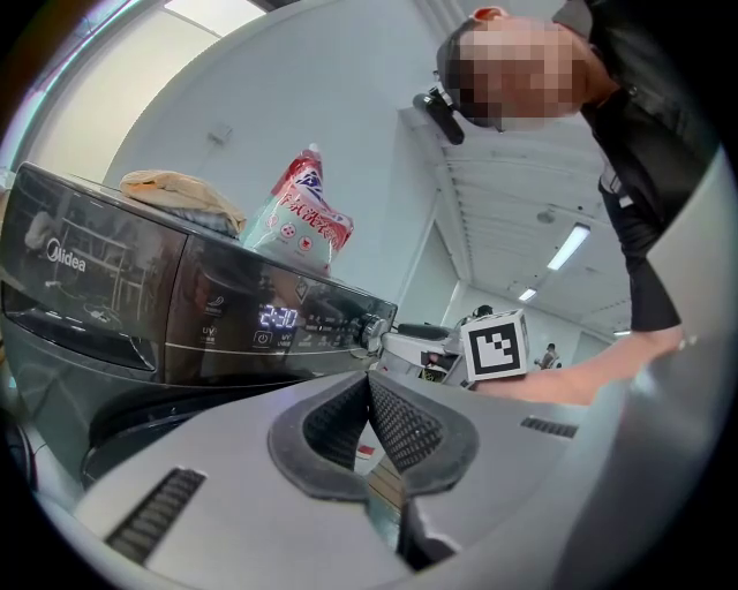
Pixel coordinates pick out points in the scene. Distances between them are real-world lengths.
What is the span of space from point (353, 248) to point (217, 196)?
1.040 meters

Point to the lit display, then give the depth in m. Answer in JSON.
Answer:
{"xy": [278, 317], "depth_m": 0.162}

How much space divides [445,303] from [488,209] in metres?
2.912

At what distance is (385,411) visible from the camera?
8.5 centimetres

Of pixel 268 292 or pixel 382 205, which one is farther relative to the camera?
pixel 382 205

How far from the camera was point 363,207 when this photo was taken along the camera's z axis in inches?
46.70

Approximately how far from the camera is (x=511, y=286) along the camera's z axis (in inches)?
156.81

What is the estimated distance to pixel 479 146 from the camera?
127.3cm

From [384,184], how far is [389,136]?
410 millimetres

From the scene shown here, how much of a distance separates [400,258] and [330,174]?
43.64 inches

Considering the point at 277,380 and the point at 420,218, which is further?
the point at 420,218

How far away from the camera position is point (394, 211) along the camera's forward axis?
1.468 m

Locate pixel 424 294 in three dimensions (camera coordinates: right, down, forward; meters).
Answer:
(1.012, 0.057, 2.976)

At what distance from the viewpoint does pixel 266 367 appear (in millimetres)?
162

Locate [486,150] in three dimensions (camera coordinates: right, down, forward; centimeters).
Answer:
(120.0, -142.9, 126.8)

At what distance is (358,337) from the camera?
28.2cm

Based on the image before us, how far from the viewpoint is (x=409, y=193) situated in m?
1.549

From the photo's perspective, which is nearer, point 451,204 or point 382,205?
point 382,205
